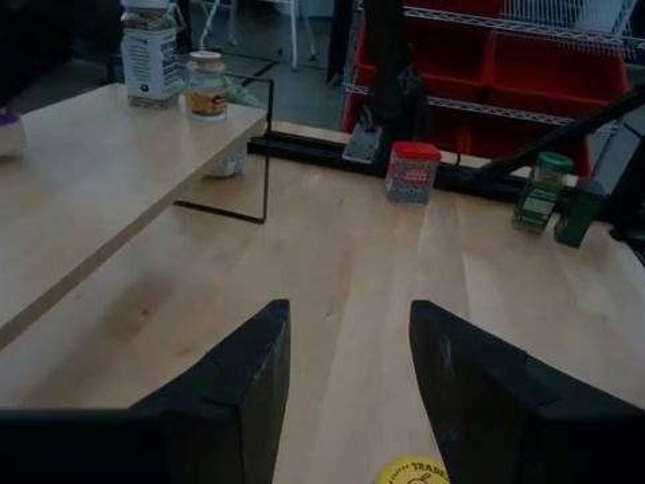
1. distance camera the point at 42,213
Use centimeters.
27.0
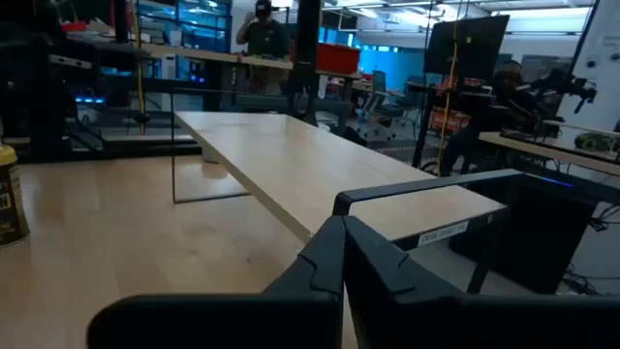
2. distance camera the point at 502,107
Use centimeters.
225.7
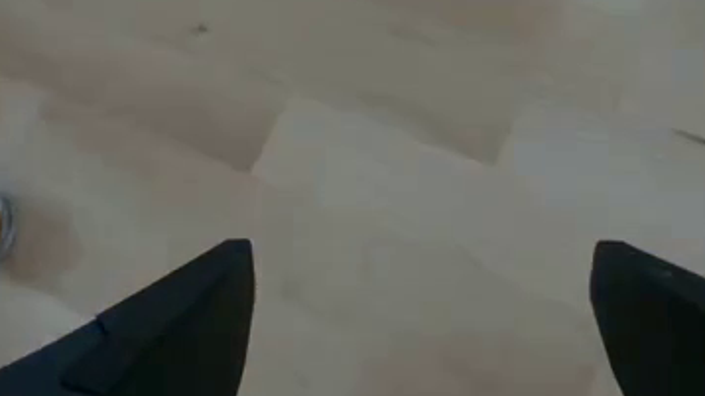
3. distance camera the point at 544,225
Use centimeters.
26.6
